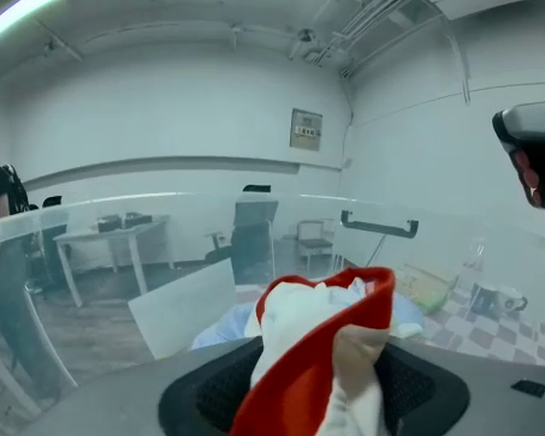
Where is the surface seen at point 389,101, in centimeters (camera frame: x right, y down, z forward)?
(130.6, -149.2, 177.6)

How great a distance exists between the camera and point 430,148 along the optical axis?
4.249 feet

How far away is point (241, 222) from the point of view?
310 mm

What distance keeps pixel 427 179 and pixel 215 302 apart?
1930mm

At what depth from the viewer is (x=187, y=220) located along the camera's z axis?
0.768 feet

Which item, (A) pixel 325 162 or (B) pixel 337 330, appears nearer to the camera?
(B) pixel 337 330

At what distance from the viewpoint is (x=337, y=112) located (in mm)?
2526

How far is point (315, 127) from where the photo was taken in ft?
8.285

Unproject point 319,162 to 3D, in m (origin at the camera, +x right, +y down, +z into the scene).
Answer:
(0.667, -0.838, 2.633)

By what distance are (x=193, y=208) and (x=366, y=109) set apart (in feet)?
9.265

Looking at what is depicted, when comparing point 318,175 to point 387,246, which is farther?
point 318,175

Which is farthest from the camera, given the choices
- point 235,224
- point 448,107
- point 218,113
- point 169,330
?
point 218,113

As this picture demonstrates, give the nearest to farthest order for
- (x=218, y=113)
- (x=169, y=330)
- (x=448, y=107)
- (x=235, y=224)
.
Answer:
(x=169, y=330) < (x=235, y=224) < (x=448, y=107) < (x=218, y=113)

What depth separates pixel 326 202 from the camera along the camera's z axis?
406 mm

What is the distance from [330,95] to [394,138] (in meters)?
1.287

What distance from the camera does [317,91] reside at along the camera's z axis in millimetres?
2419

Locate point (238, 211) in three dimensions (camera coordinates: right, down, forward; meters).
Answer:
(-0.055, -0.010, 0.307)

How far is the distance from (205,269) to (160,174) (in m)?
2.573

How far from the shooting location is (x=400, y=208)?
1.034ft

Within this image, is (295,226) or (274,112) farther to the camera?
(274,112)

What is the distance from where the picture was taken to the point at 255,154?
2451 mm

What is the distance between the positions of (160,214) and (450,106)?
2.111 meters

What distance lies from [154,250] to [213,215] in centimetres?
9.4
